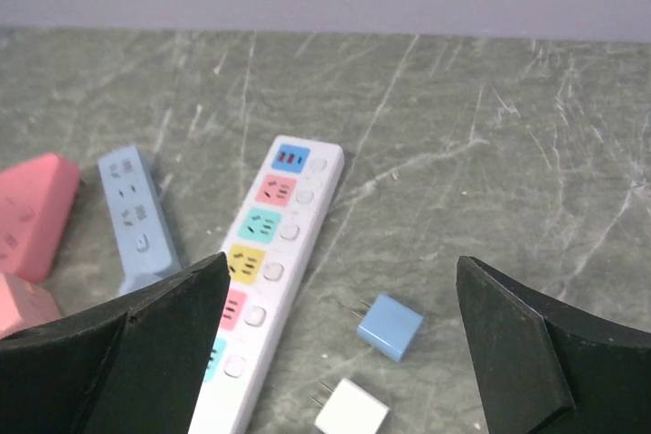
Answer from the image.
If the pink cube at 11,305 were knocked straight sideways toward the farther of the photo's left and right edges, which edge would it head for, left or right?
Right
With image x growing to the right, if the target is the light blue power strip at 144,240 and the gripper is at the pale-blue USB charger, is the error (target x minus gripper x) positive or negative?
Negative
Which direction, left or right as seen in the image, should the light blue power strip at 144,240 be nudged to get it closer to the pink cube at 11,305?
Left
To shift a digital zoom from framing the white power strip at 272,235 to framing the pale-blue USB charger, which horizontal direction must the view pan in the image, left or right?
Right
